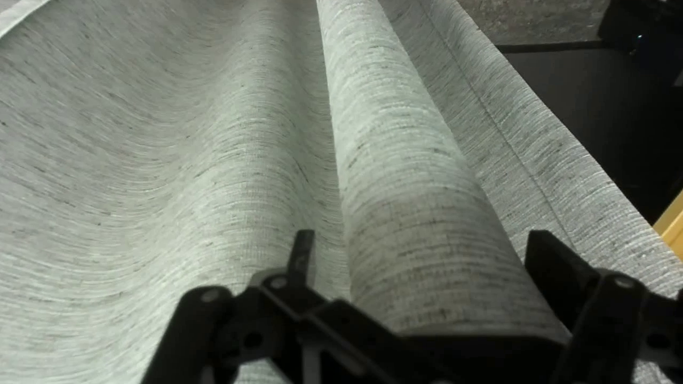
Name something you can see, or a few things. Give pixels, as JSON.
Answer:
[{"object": "curtain", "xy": [406, 160]}]

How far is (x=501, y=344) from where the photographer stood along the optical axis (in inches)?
3.63

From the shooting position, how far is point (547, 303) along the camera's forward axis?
13.9 centimetres

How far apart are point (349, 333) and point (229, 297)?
0.040 metres

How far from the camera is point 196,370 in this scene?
83mm

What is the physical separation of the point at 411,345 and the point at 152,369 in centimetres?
5.5

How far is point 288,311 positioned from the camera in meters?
0.102

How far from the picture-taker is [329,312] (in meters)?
0.094

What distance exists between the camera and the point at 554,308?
0.447 feet

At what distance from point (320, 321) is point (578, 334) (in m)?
0.057

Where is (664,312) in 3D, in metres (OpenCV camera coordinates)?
(0.091, 0.034, 0.110)

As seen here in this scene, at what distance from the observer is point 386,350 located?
0.268 ft

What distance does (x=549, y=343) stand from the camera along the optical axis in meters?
0.093

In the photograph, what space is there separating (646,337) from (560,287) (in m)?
0.026

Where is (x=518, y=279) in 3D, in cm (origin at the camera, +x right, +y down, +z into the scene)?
(6.2, 3.1, 13.9)
